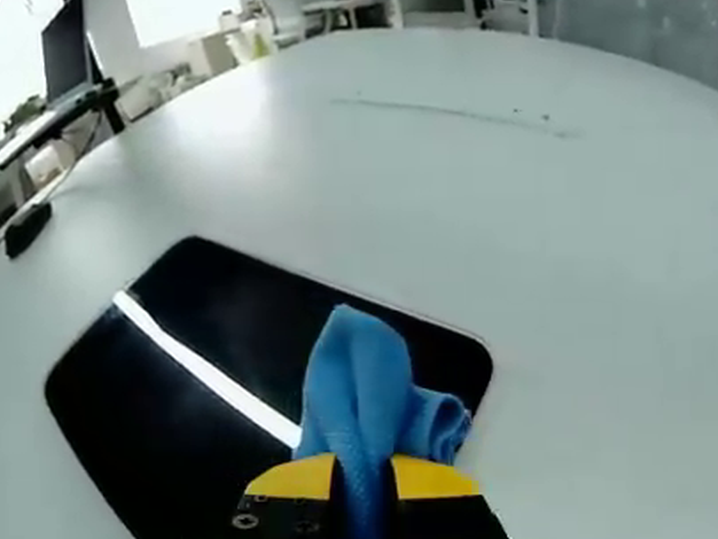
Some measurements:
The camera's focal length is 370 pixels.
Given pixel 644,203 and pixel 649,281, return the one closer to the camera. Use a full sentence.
Of pixel 644,203 and pixel 649,281, nearest the camera position is pixel 649,281.
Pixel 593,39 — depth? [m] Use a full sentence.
Pixel 593,39 sits 0.640 m from the camera.
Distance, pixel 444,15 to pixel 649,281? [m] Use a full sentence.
The segment joining pixel 444,15 and pixel 649,281 has a length of 2.026 m.
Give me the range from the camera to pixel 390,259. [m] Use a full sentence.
The depth at pixel 390,259 is 0.209 m.
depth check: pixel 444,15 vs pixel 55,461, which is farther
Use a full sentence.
Measured from the camera, the farther of pixel 444,15 and pixel 55,461 is pixel 444,15.
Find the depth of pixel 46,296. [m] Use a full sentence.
The depth at pixel 46,296 is 0.247 m.
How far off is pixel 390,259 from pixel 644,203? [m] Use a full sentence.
Measured point to point, pixel 644,203 and pixel 390,259 are 0.200 m apart.
